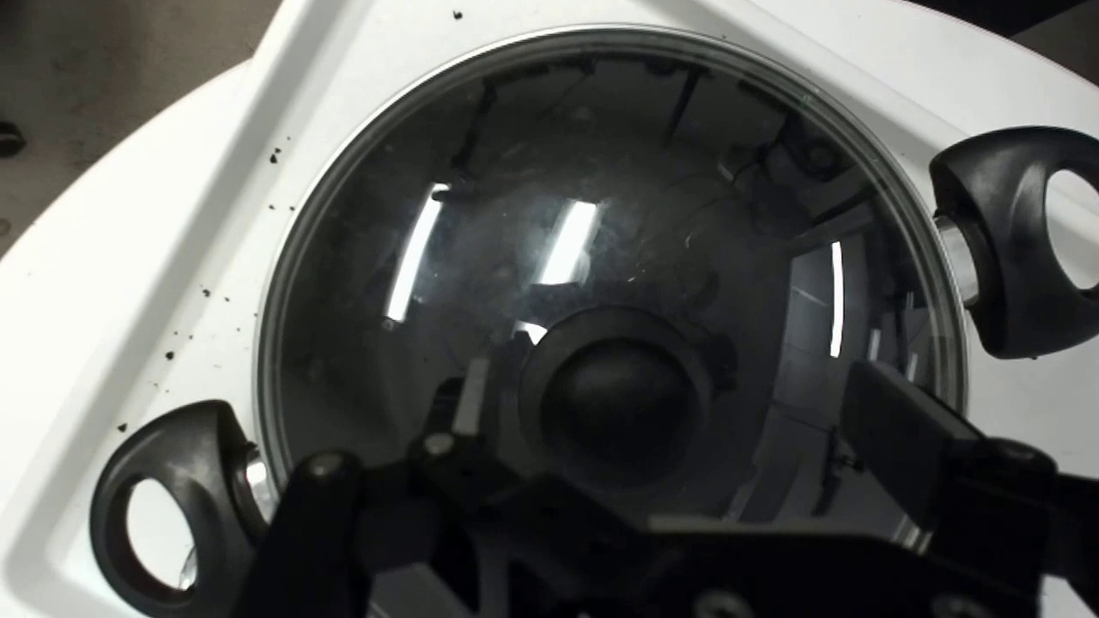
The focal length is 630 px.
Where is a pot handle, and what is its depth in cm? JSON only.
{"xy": [1035, 314], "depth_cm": 21.9}
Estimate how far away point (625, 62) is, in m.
0.235
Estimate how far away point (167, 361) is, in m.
0.357
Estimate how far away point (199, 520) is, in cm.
23.1
